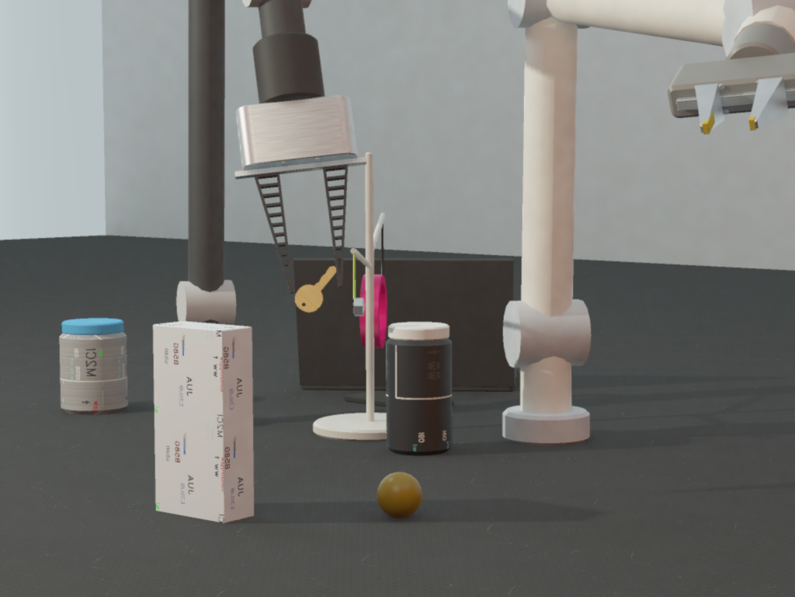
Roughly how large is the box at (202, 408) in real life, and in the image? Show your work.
Physical size ~ 18.5 cm
Endpoints: (202, 322), (204, 519)
Size in pixels = sqrt((204 - 202)**2 + (519 - 322)**2) = 197 px
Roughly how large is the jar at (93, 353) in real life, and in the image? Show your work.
Physical size ~ 12.5 cm
Endpoints: (93, 319), (93, 413)
Size in pixels = 413 - 319 = 94 px
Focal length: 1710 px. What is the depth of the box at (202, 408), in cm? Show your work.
Depth = focal length * physical size / size in pixels = 1710 * 18.5 / 197 = 160.6 cm
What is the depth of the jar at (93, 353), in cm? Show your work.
Depth = focal length * physical size / size in pixels = 1710 * 12.5 / 94 = 227.4 cm
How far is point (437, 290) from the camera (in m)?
2.419
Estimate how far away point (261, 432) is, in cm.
211.2
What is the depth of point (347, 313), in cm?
244.4
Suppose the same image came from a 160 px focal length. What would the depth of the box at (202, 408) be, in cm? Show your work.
Depth = focal length * physical size / size in pixels = 160 * 18.5 / 197 = 15.0 cm
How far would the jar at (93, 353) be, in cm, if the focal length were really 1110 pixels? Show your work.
Depth = focal length * physical size / size in pixels = 1110 * 12.5 / 94 = 147.6 cm
